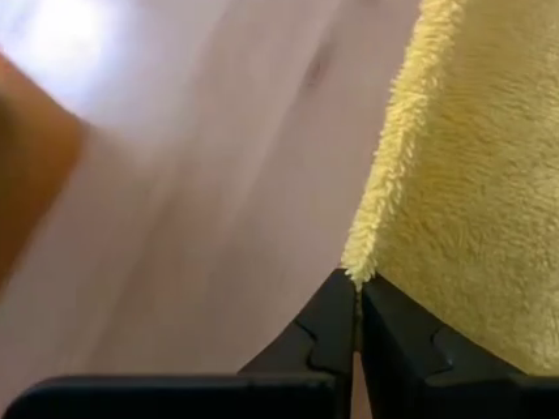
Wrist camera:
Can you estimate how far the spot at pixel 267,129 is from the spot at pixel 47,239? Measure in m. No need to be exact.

My estimate is 0.09 meters.

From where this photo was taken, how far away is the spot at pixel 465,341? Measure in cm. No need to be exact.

That's 7 centimeters.

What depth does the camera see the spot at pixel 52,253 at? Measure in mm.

Estimated at 168 millimeters.

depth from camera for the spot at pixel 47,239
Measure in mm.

Looks like 171 millimeters.

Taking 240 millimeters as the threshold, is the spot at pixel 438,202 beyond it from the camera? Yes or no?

no

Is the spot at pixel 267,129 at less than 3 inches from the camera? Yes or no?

no

